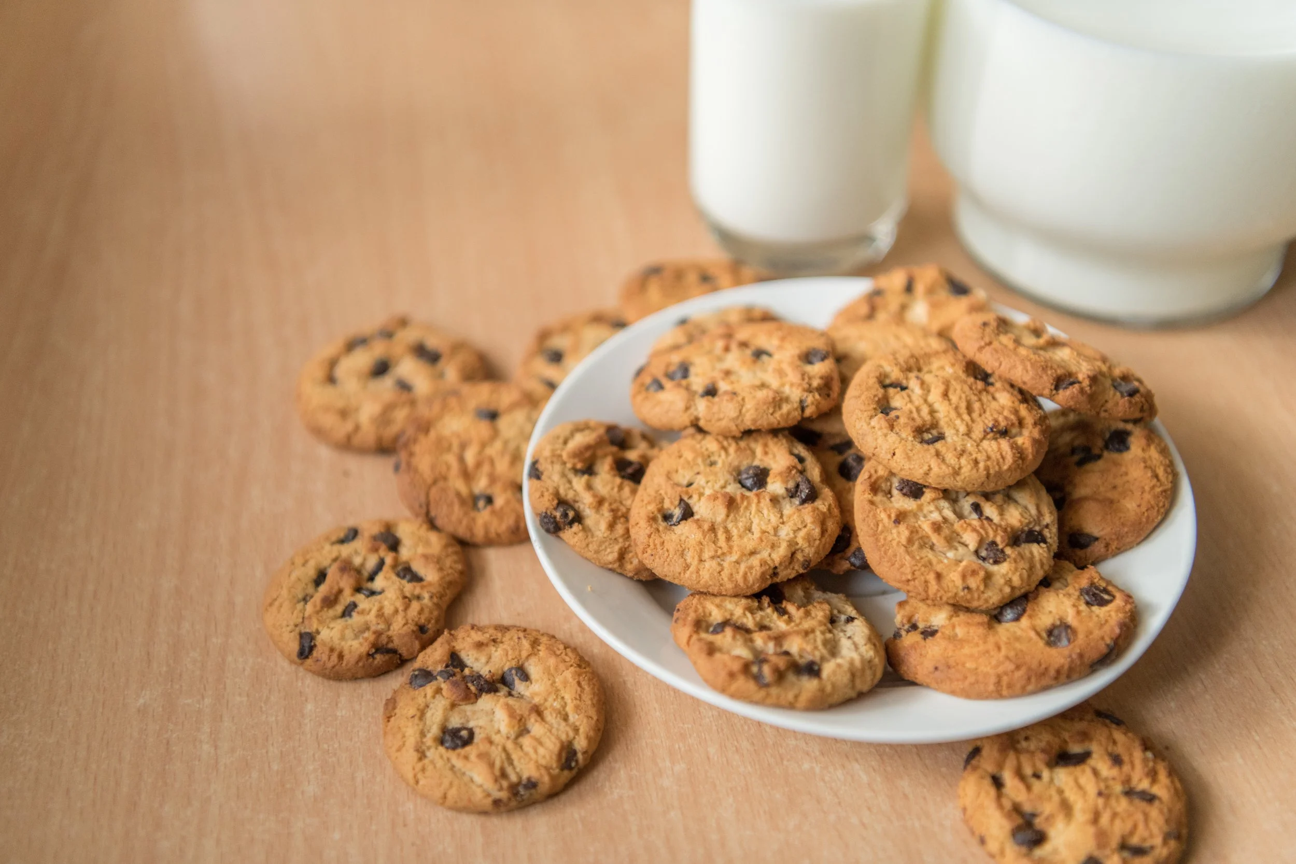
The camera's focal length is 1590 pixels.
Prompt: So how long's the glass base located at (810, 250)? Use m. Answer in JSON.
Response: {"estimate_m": 0.06}

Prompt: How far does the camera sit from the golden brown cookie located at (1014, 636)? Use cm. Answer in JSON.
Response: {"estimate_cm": 40}

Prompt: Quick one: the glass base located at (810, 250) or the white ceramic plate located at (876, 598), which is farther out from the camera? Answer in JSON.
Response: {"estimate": "glass base"}

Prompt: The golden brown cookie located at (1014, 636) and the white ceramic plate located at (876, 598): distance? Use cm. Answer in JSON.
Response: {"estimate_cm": 5}

